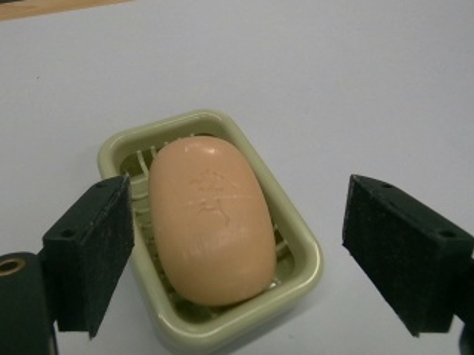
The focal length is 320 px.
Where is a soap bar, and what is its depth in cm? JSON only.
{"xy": [212, 224], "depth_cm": 14.2}
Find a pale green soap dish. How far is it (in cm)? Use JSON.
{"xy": [196, 329], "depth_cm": 13.0}
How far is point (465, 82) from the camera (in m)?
0.283
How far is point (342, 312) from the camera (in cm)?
16.7
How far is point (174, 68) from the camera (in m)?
0.267
